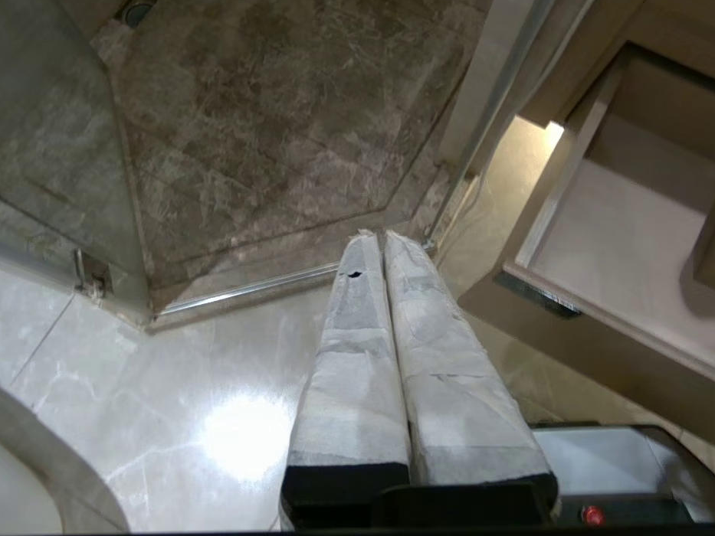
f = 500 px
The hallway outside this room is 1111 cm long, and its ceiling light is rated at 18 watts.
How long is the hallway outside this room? The hallway is 1111 cm long.
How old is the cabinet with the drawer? The photo doesn't show how old the cabinet is, so I can't tell.
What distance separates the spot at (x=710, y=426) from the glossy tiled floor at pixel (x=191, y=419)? approx 29.6 in
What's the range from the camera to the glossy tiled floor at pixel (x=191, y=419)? 33.0 in from the camera.
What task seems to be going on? The robot may be working with the open drawer on the right, though the photo doesn't make its task certain.
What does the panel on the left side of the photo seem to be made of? It seems to be made of clear glass.
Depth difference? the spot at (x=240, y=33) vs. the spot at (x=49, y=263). 17.7 in farther.
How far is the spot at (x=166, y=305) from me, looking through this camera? Roughly 33.9 in.
